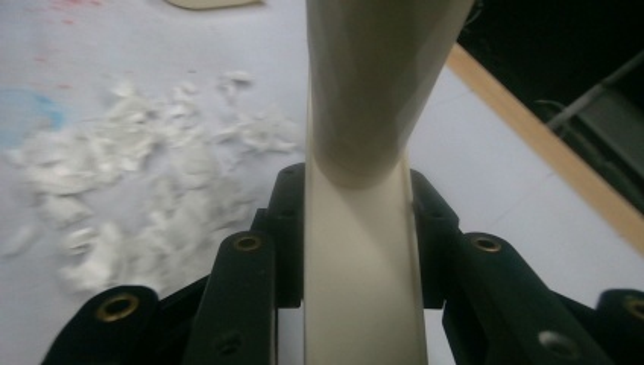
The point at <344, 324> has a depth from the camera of 7.2 cm.
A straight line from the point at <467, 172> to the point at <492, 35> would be 163.3 cm long.
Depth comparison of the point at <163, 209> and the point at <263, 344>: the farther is the point at <163, 209>.
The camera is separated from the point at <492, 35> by 159.0 cm.
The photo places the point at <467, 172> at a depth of 29.3 cm.
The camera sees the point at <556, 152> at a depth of 38.0 cm.
